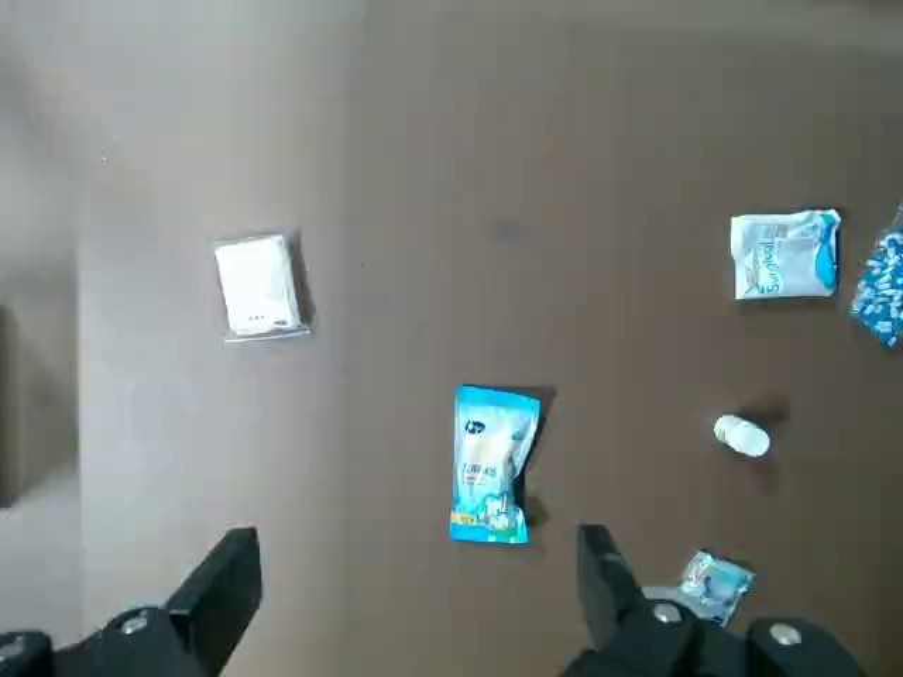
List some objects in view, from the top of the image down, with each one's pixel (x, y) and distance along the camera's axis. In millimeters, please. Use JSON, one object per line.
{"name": "white blue plastic packet", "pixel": [775, 255], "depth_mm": 579}
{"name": "white square packet", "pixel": [257, 282], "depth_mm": 576}
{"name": "white blue plastic packet", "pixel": [494, 430], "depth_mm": 601}
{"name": "small white bottle", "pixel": [742, 436], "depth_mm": 564}
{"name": "small light blue packet", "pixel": [714, 587], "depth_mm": 626}

